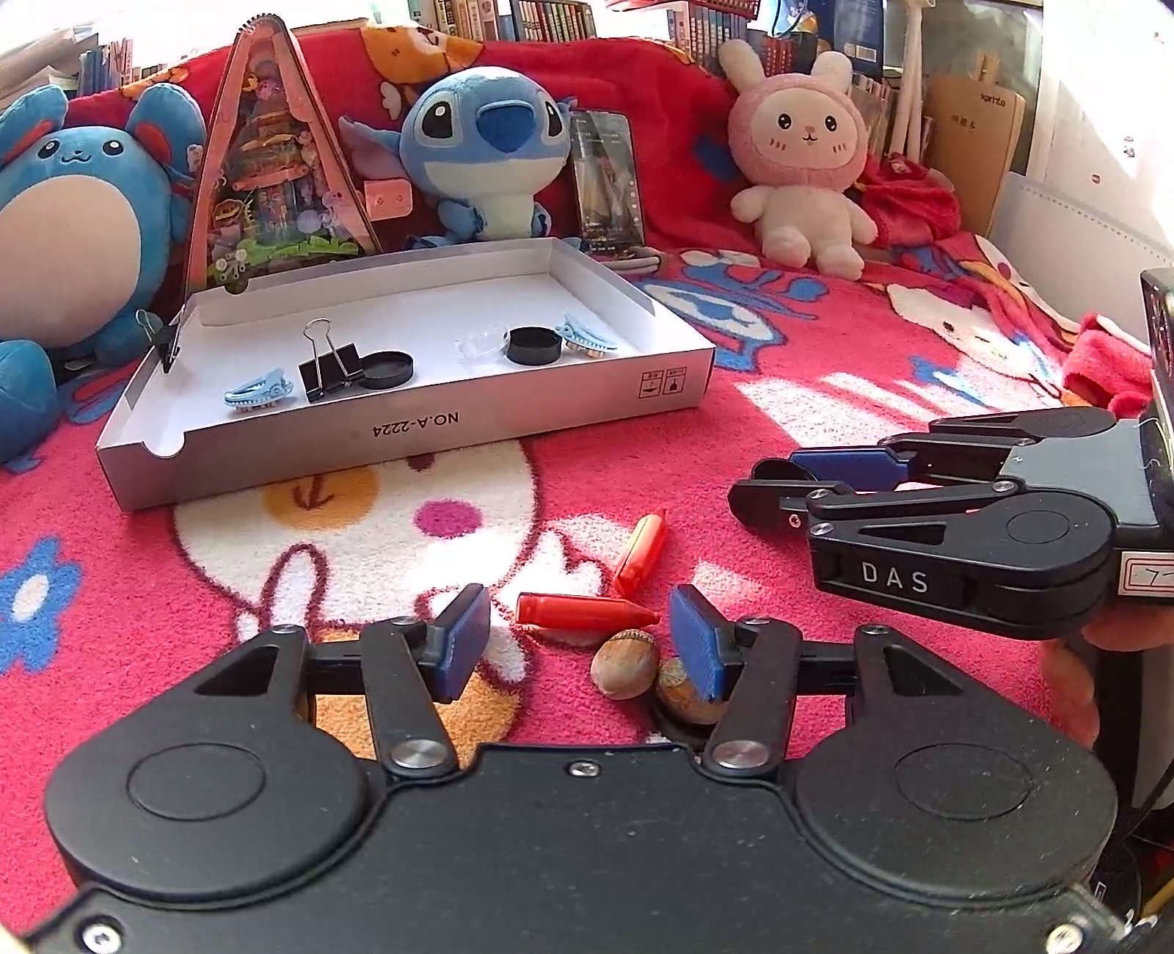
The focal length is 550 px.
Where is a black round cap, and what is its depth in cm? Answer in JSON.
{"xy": [532, 346], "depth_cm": 31.1}
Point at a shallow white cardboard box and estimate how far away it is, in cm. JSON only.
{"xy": [532, 273], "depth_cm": 44.1}
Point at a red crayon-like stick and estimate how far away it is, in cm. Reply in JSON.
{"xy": [548, 610], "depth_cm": 16.4}
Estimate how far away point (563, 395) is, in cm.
25.0
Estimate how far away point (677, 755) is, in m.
0.060
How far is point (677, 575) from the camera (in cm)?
19.7
